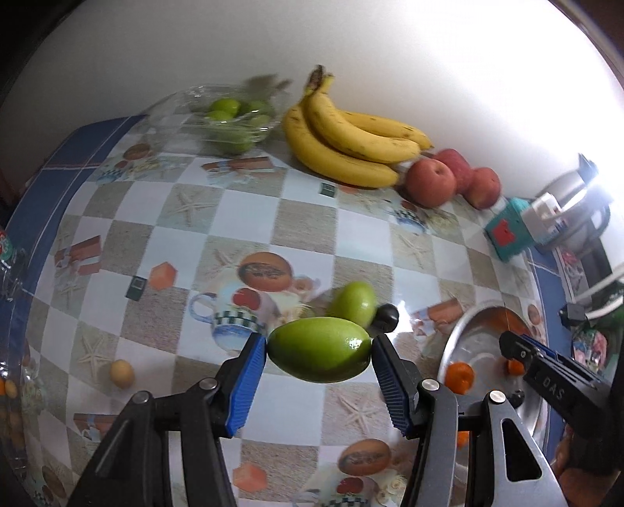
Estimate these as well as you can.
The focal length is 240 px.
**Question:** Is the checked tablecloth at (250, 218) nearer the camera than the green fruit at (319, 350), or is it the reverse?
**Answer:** the green fruit

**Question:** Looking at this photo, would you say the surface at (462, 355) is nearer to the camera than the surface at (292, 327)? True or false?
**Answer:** false

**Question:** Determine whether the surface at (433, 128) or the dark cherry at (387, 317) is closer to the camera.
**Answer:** the dark cherry at (387, 317)

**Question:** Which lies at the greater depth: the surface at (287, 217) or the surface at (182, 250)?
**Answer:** the surface at (287, 217)

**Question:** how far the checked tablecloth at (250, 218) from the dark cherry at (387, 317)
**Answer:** 172 mm

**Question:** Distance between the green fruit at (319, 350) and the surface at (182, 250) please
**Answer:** 183 mm

